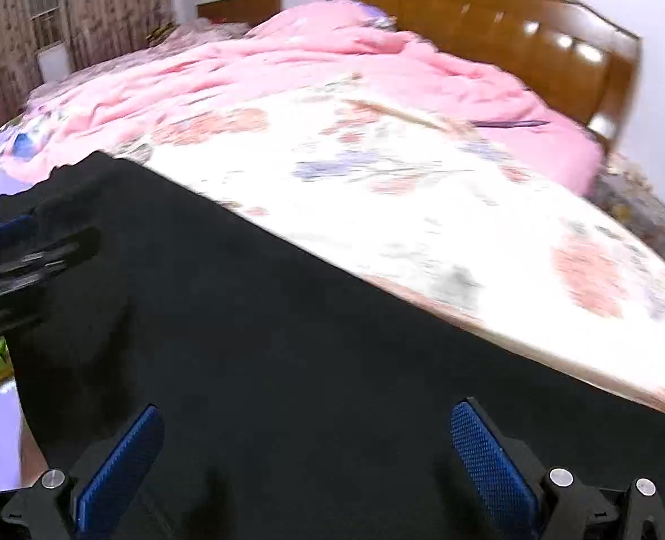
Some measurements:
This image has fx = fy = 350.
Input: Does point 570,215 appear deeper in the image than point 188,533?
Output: Yes
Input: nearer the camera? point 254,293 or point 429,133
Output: Point 254,293
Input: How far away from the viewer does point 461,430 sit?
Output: 10.2 centimeters
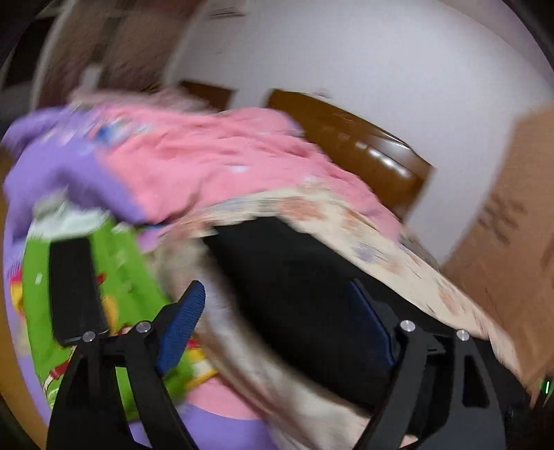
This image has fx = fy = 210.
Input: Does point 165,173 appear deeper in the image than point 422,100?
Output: No
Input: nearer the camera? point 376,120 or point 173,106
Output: Point 376,120
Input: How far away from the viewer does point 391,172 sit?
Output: 154.8 centimeters
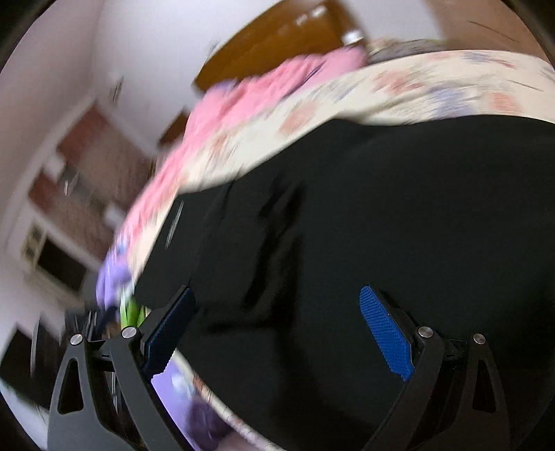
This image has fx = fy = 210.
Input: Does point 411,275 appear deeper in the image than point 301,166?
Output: No
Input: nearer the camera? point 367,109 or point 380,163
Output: Point 380,163
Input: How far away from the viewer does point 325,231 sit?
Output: 17.9 centimeters
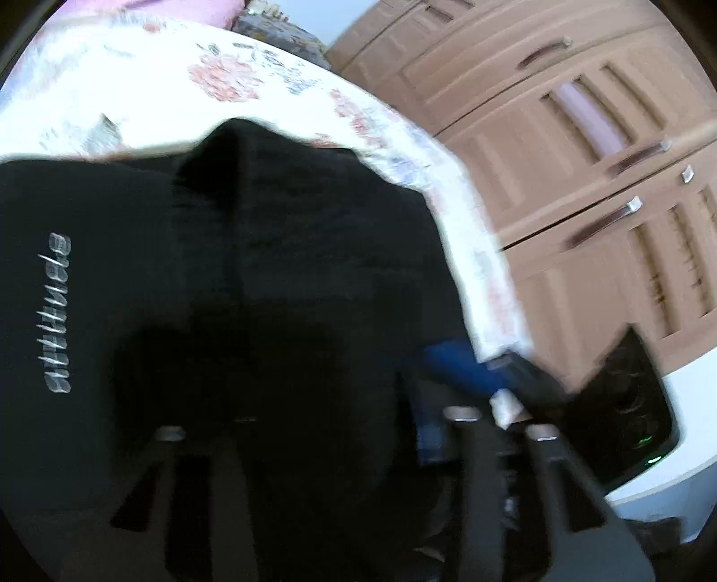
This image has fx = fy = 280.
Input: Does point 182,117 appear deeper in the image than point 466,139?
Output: No
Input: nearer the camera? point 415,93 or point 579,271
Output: Point 579,271
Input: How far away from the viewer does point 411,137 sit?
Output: 45.5 centimeters
